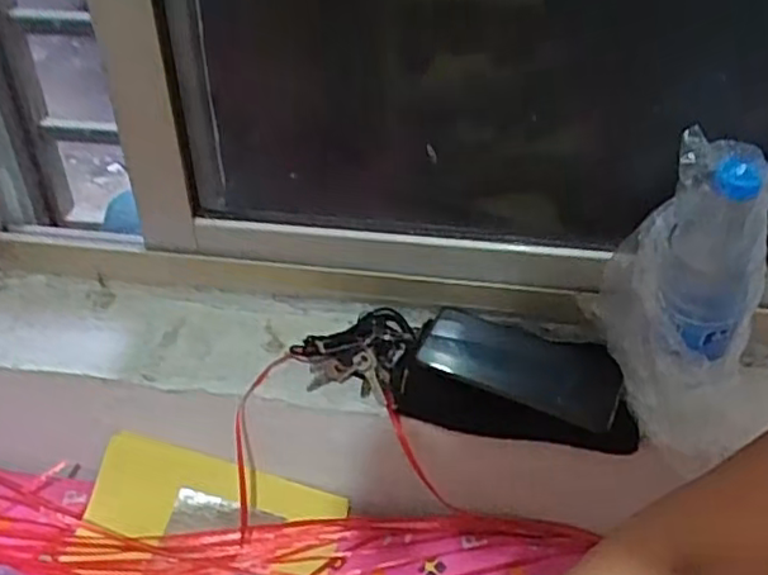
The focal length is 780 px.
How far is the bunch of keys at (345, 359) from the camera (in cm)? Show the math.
Endpoints: (290, 346), (411, 346)
True size ~ 10.7 cm
Size in pixels = 411 - 290 = 121 px
Depth = focal length * true size / size in pixels = 780 * 10.7 / 121 = 69.0 cm
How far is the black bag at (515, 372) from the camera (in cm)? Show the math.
Endpoints: (393, 367), (638, 428)
True size ~ 21.7 cm
Size in pixels = sqrt((638 - 393)**2 + (428 - 367)**2) = 252 px
Depth = focal length * true size / size in pixels = 780 * 21.7 / 252 = 67.2 cm
